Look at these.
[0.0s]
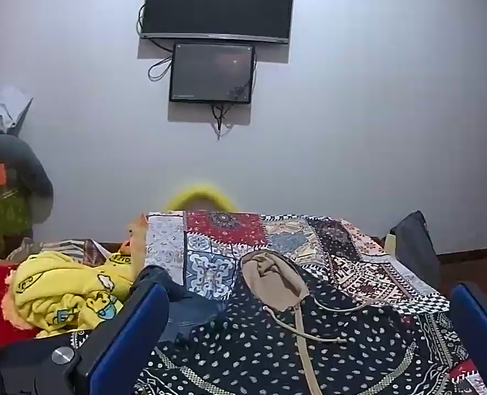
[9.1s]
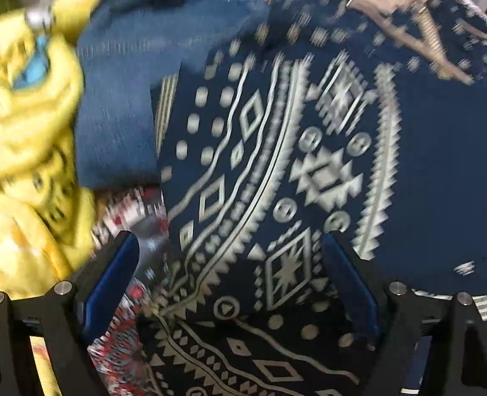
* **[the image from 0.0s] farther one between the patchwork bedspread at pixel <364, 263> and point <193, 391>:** patchwork bedspread at pixel <364, 263>
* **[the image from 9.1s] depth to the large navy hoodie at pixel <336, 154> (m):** 0.14
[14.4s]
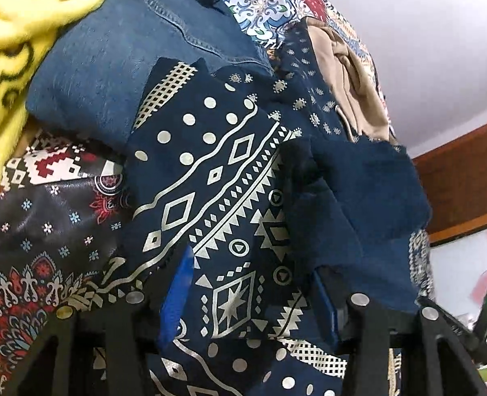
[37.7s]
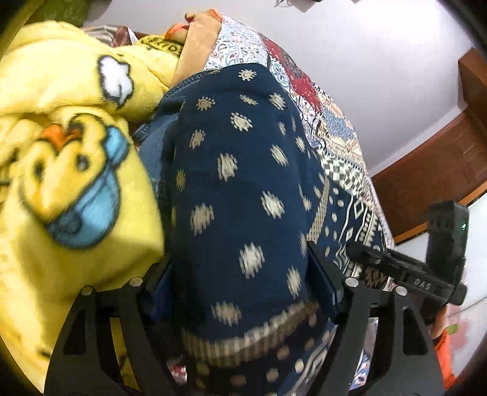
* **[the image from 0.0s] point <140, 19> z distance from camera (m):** 1.49
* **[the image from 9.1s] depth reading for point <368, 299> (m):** 0.07
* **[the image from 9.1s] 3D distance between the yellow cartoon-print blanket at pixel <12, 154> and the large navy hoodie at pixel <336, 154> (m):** 0.24
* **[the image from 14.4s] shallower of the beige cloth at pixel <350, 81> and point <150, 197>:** point <150, 197>
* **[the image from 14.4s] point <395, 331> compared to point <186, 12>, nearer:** point <395, 331>
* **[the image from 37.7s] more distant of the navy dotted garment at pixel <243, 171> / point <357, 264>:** point <357, 264>
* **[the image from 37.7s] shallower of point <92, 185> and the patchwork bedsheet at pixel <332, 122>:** point <92, 185>
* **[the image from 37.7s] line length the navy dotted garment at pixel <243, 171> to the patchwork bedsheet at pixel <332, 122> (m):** 0.46
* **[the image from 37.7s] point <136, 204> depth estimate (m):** 0.08
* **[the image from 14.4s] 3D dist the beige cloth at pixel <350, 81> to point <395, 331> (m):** 0.37
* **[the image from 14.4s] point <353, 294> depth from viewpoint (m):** 0.08
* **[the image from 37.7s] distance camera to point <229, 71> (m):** 0.09
